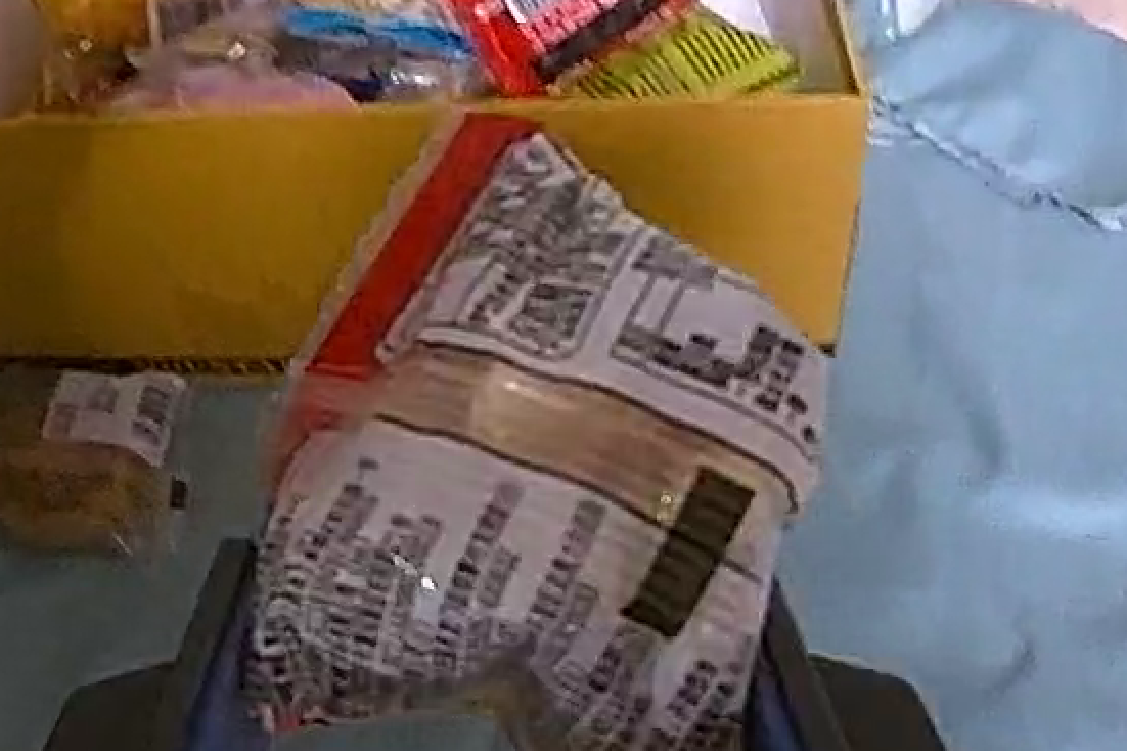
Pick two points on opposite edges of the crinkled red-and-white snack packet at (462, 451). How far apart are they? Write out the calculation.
True size: about 4.4 cm
Edge pixels: (295, 374), (769, 592)
Size in pixels = sqrt((769 - 295)^2 + (592 - 374)^2) = 522 px
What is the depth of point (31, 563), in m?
0.38
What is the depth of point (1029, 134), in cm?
46.8
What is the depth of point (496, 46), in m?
0.43
